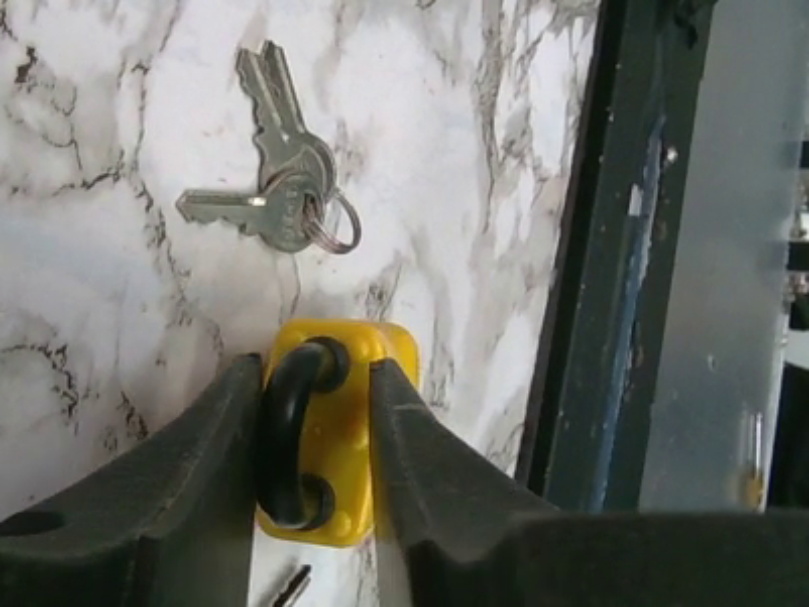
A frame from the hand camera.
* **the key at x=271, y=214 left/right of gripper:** Left
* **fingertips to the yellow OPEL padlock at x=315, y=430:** 0.5 inches
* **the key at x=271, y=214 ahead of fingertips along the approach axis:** 1.7 inches
